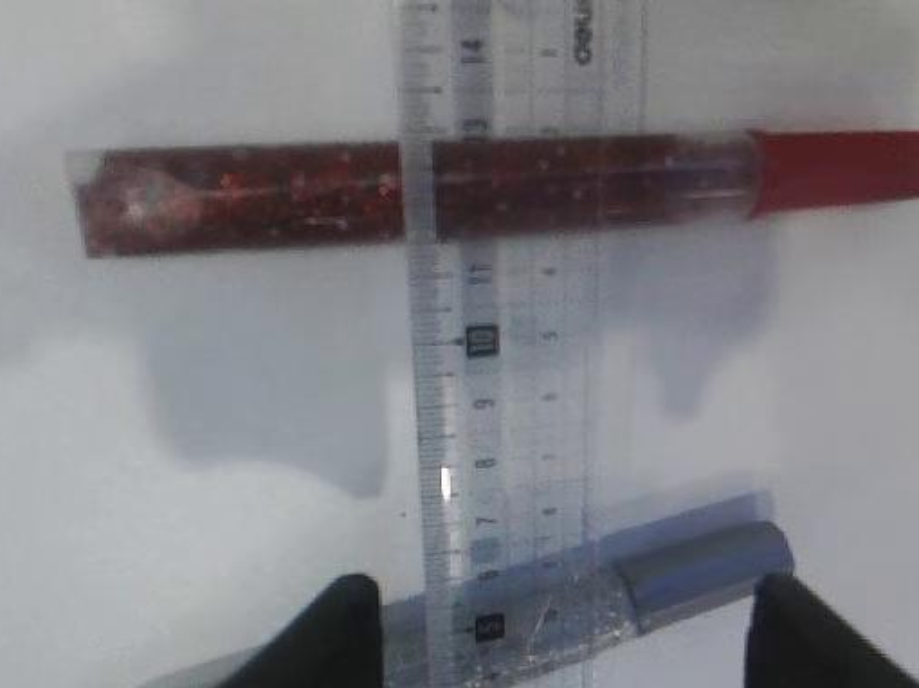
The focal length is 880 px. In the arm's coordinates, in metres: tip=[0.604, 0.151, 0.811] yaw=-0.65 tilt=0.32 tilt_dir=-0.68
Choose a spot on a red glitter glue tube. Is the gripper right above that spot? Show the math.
Red glitter glue tube: at (166, 199)
Going straight down, the gripper lands at: (492, 500)
Gap right in the image: about -0.045 m
Gap up in the image: about 0.055 m
Image right, in the arm's axes = (cos(yaw), sin(yaw)) = (cos(-0.65), sin(-0.65)) = (0.796, -0.605)
Image up, in the arm's axes = (-sin(yaw), cos(yaw)) = (0.605, 0.796)
Move = gap right * image right + gap up * image up = -0.045 * (0.796, -0.605) + 0.055 * (0.605, 0.796) = (-0.003, 0.071) m
Target = tip + move = (0.604, 0.151) + (-0.003, 0.071) = (0.601, 0.222) m
Distance to move = sqrt((-0.003)^2 + 0.071^2) = 0.071 m
Lined up (within 0.02 m)? 0.071 >= 0.02, so no
